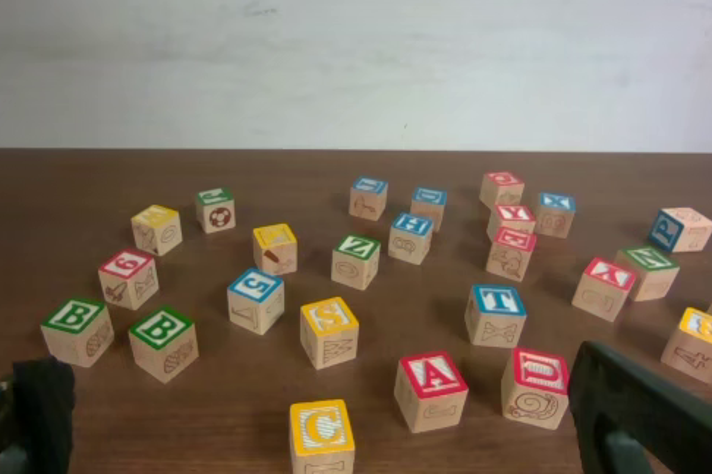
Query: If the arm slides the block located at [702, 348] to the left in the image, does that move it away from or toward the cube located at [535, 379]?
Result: toward
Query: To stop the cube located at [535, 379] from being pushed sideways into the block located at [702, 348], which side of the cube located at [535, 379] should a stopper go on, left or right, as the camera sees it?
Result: right
